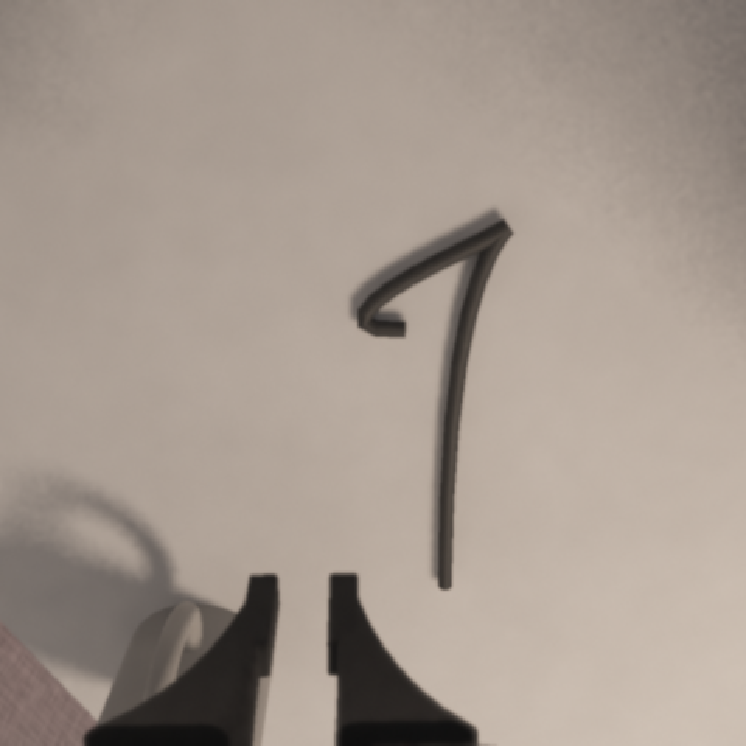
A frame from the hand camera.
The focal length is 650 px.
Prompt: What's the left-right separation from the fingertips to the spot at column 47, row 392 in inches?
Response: 4.5 in to the left.

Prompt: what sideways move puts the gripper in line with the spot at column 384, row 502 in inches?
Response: 1.0 in to the right.

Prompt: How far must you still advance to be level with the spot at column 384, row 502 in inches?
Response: About 5.2 in.

